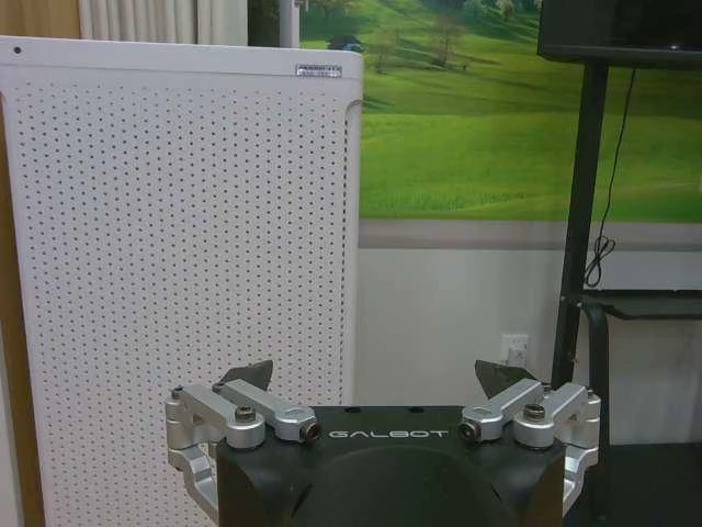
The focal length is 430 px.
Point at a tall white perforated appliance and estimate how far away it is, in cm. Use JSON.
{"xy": [181, 220], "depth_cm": 68.7}
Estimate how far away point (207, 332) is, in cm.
72.1
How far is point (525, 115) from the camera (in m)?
1.19
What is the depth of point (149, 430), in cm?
74.8
